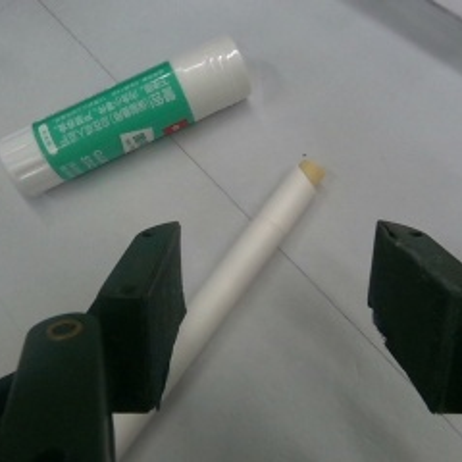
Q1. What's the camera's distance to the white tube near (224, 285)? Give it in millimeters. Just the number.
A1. 140

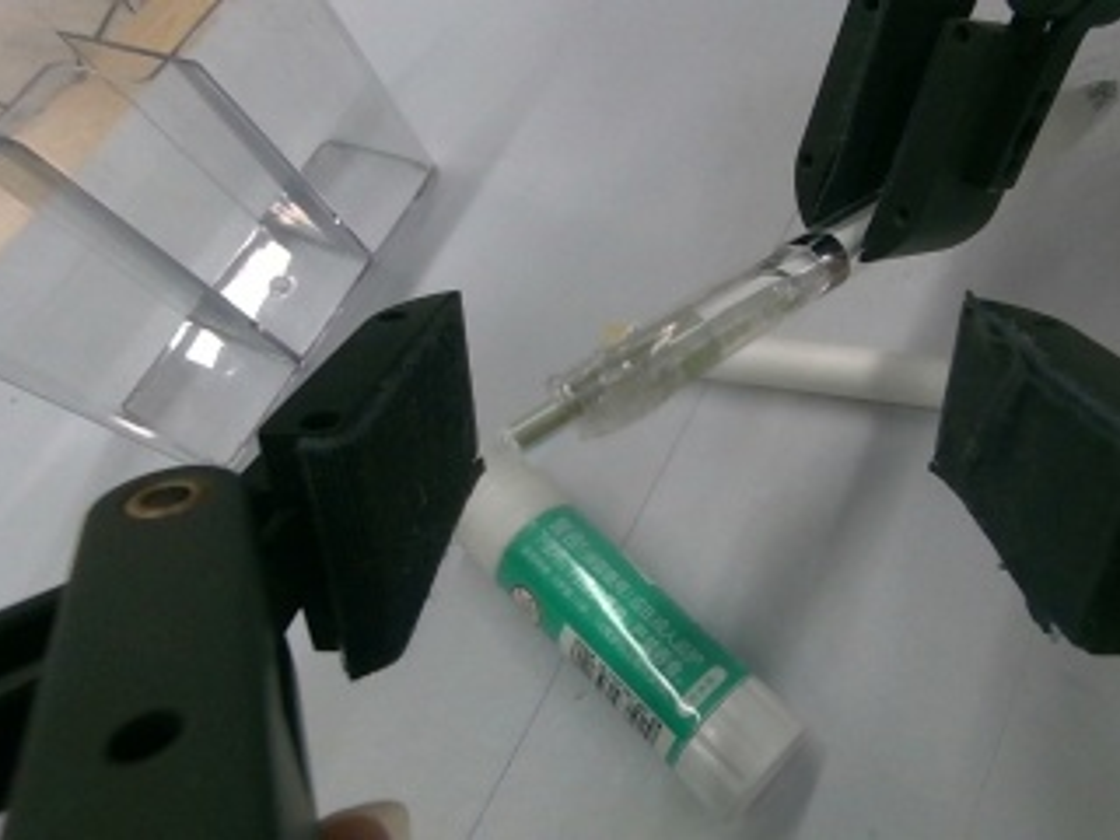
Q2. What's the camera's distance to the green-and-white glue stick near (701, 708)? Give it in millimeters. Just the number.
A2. 145

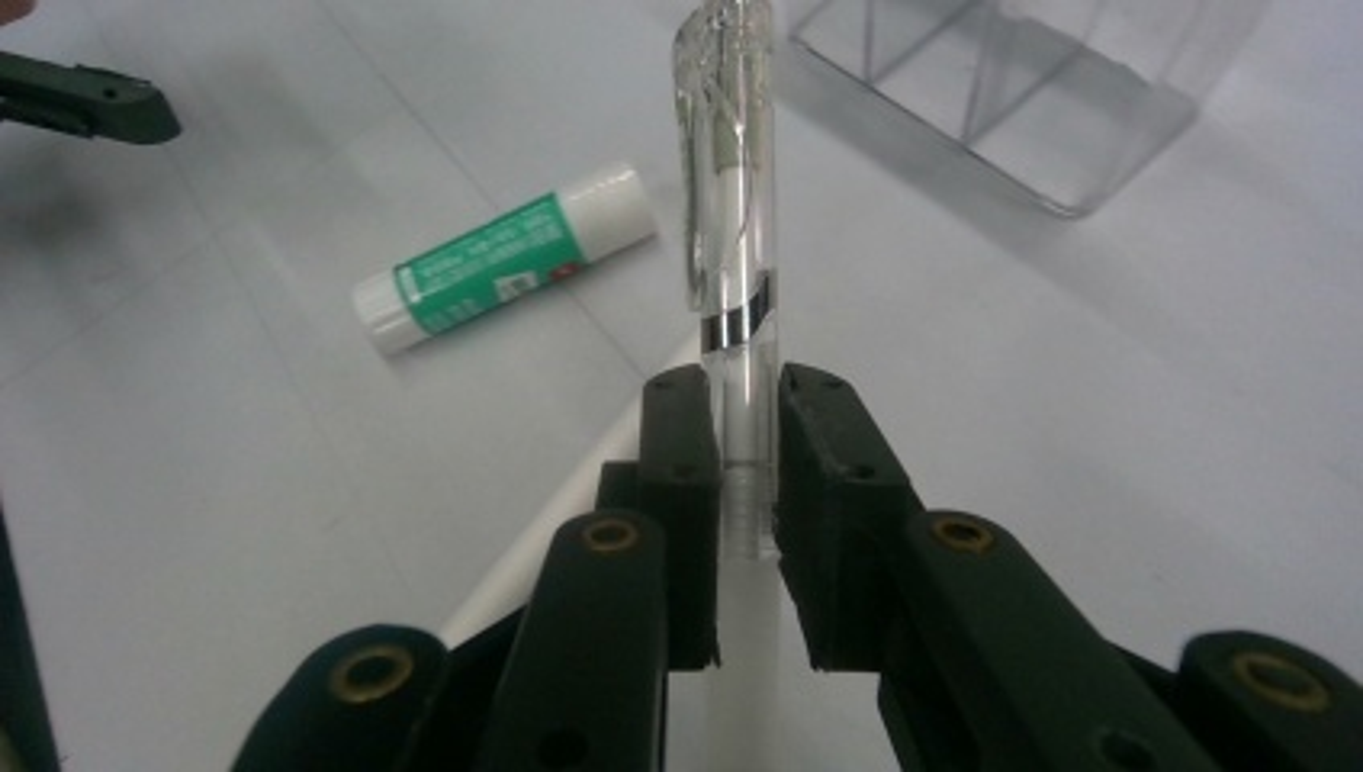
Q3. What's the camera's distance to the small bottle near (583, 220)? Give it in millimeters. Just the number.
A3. 213

